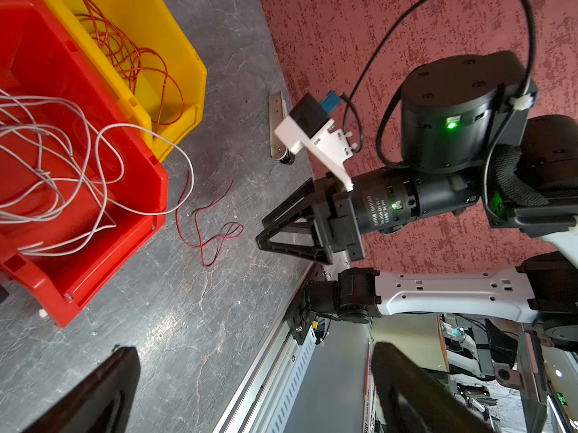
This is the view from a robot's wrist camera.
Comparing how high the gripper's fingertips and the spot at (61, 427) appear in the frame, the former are higher.
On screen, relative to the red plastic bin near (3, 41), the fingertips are lower.
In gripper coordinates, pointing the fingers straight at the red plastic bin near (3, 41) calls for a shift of 6.9 inches left and 4.5 inches up.
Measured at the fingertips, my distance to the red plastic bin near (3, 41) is 10.0 inches.
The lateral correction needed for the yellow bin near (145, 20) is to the left.
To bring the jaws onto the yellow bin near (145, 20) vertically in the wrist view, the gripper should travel 5.7 inches up.
